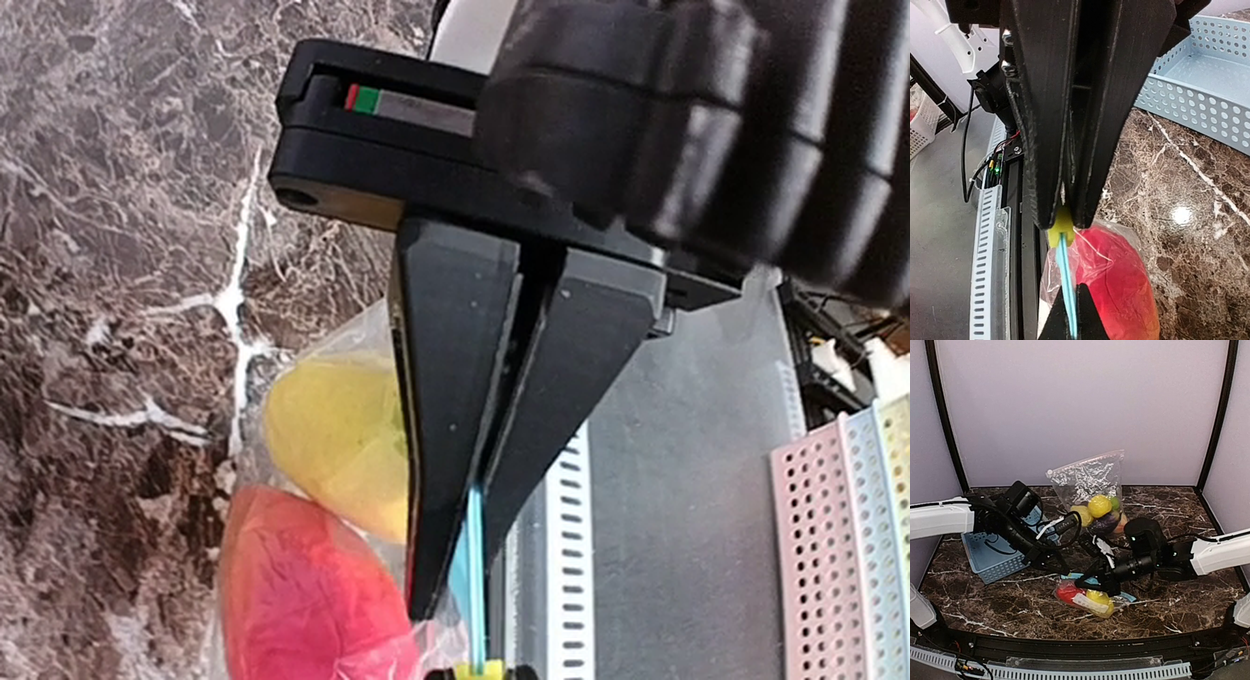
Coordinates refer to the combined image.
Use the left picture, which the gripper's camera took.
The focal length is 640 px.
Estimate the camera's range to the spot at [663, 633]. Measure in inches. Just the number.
15.0

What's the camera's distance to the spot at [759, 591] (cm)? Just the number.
46.8

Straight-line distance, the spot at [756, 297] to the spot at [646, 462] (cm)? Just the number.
34.8

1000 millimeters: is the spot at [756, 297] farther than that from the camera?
No

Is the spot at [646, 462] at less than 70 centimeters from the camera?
Yes

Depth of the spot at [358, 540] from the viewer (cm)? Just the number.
15.9

